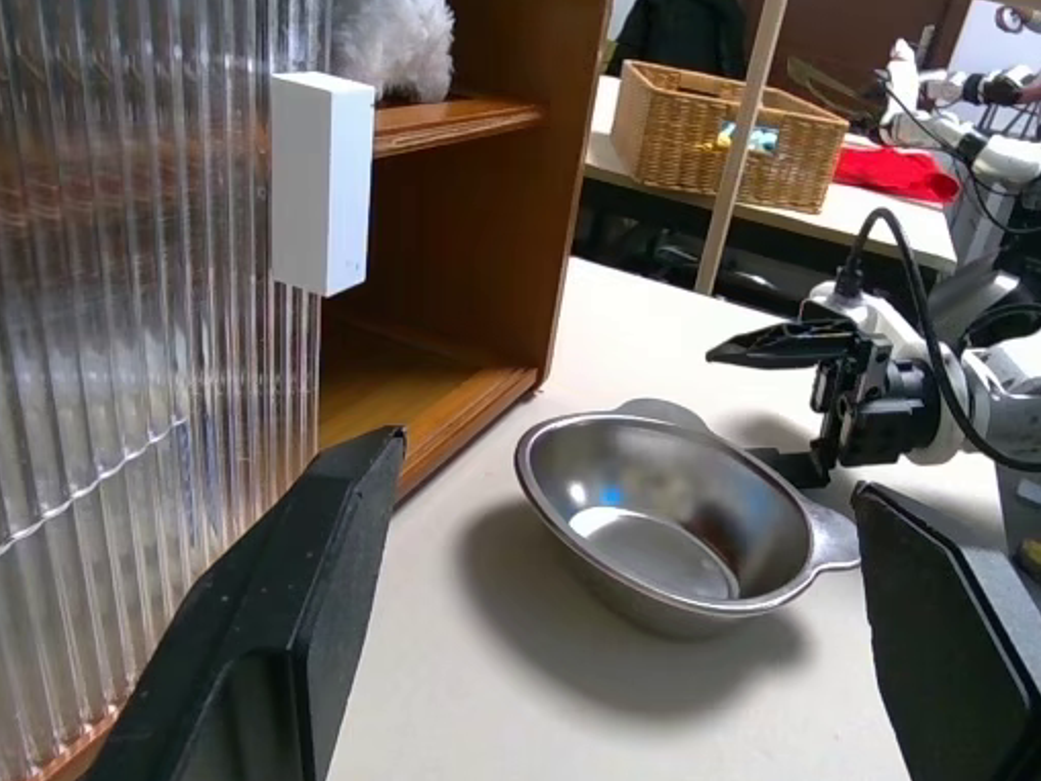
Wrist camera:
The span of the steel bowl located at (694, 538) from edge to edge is 0.133 m.
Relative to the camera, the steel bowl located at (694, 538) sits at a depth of 0.396 m.
